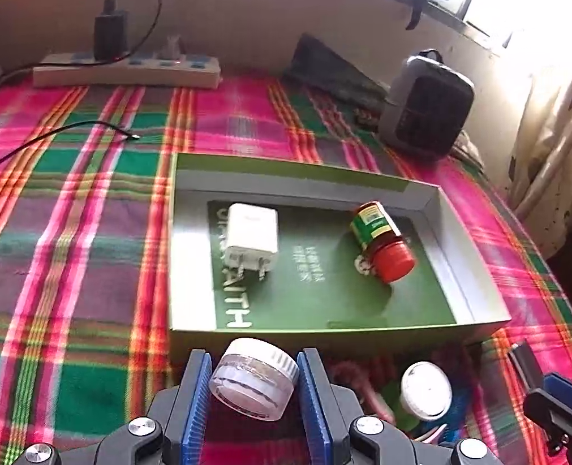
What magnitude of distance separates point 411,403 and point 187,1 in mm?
554

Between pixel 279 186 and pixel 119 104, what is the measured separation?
0.225 meters

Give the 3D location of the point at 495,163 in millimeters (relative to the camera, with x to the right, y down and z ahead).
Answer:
(439, -153, 627)

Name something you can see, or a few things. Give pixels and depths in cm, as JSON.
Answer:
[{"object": "green box", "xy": [325, 333], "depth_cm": 16.4}, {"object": "white charger", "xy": [252, 231], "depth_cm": 22.1}, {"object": "red-capped bottle", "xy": [382, 240], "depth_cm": 24.9}, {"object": "small jar", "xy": [254, 378], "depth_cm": 9.9}]

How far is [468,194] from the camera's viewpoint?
43.3 cm

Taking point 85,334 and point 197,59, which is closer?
point 85,334

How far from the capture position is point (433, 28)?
51.0 cm

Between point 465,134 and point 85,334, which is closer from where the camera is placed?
point 85,334

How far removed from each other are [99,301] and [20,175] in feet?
0.507

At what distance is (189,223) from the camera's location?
0.779ft

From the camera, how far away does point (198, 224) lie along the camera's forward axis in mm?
239

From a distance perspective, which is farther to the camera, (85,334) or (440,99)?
(440,99)

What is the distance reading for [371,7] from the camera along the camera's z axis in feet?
1.569

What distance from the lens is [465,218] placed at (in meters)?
0.380

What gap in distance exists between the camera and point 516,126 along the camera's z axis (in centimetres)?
66.5

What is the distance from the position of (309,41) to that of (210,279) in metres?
0.451

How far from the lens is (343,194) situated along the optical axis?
0.296 meters

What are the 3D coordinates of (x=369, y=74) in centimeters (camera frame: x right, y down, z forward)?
(15.0, -27.7, 55.5)
